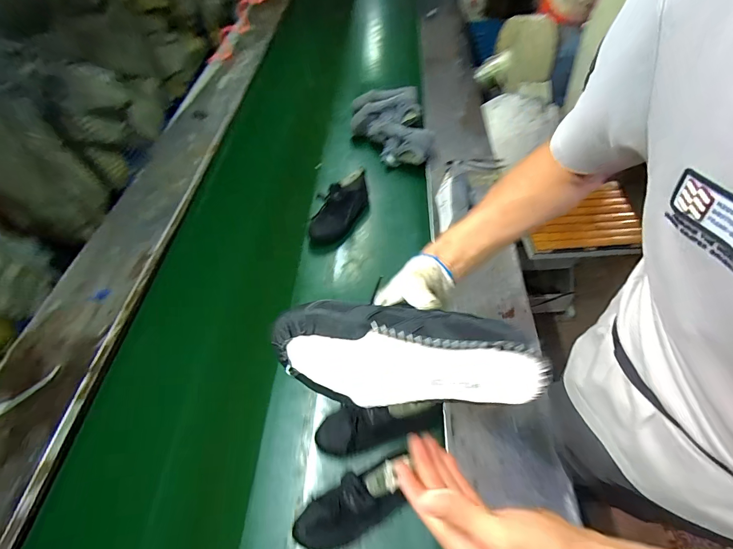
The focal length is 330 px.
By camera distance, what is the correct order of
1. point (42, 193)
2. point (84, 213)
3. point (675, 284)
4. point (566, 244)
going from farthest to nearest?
point (84, 213), point (42, 193), point (566, 244), point (675, 284)

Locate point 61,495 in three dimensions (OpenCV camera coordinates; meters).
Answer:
(-0.464, 0.337, 0.504)

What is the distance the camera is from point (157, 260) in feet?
3.03

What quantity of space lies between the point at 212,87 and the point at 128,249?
0.79 metres

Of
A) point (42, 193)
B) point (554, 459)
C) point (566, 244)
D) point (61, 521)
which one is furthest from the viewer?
point (42, 193)

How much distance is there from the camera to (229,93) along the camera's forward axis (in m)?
1.38

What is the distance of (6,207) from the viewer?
145.2 centimetres

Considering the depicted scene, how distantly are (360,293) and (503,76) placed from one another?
112.9 cm

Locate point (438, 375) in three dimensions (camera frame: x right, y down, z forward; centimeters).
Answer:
(6.8, 9.5, 31.1)

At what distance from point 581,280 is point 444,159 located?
35.18 inches

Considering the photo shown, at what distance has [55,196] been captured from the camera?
1.47 metres

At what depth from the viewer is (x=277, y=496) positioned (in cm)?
65.3

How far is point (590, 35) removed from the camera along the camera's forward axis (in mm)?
1013

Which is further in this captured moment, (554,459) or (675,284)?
(554,459)

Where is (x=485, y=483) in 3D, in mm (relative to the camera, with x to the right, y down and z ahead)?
(211, 373, 590)

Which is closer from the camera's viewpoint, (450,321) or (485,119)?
(450,321)

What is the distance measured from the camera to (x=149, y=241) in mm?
993

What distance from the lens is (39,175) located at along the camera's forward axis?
136.8cm

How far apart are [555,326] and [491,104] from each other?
0.98 meters

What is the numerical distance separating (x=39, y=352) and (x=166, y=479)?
0.48m

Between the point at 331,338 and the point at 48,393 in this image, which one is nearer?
the point at 331,338

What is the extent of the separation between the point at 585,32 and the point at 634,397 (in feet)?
3.80

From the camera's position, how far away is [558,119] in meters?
1.16
